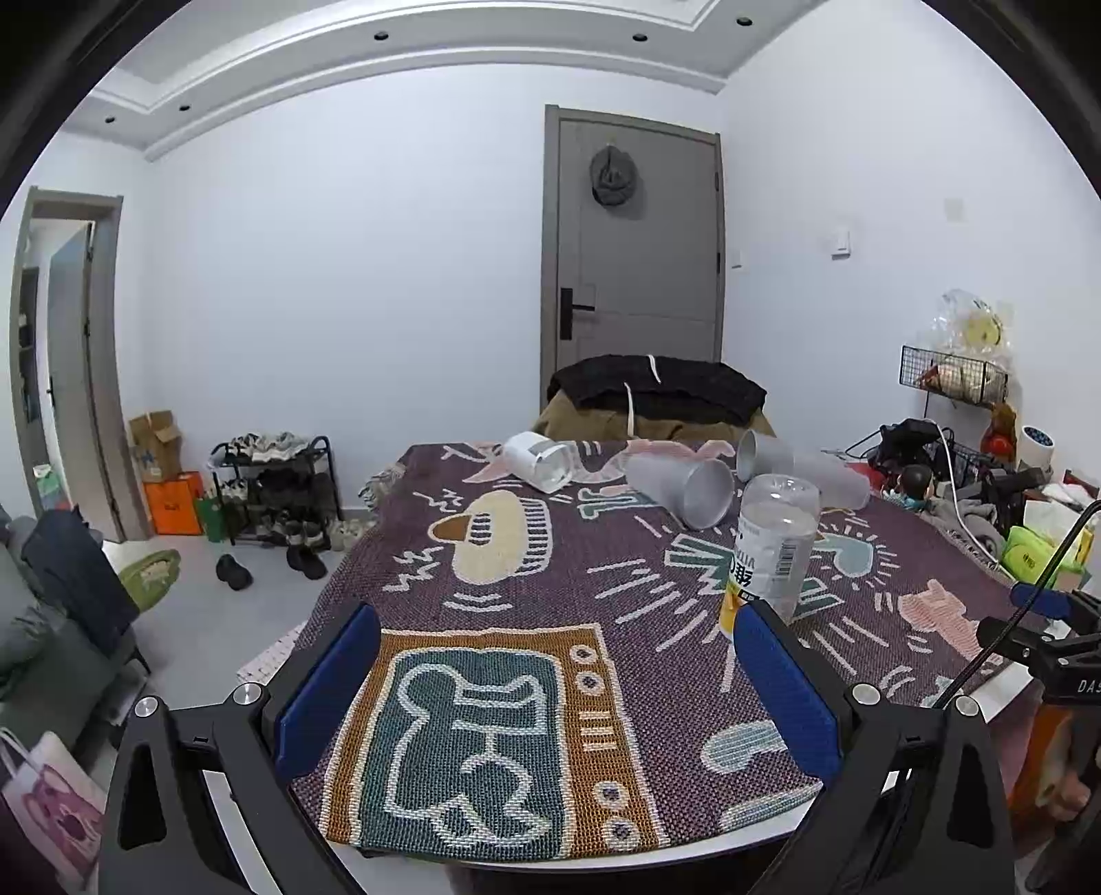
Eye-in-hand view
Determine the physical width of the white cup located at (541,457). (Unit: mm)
68 mm
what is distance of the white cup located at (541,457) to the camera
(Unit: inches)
22.1 in
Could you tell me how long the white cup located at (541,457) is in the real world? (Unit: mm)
107 mm
